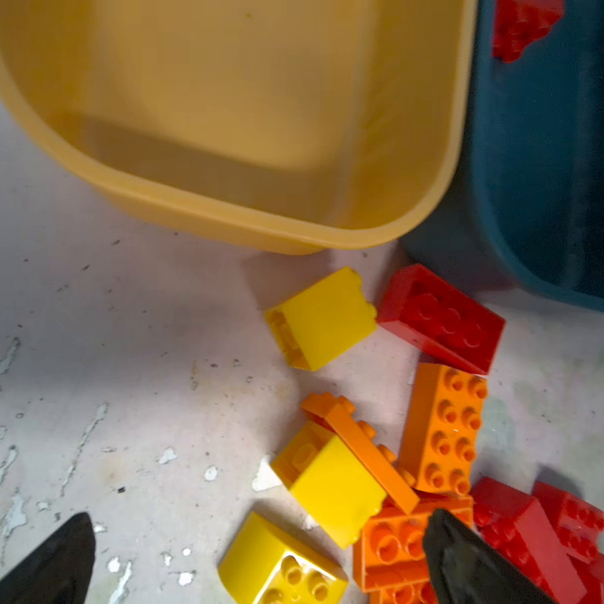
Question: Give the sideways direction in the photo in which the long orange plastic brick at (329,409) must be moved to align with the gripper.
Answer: left

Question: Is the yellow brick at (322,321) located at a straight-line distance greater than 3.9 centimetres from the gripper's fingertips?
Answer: yes

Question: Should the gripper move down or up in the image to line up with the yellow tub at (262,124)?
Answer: up

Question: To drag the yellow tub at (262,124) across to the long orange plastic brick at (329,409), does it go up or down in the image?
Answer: down

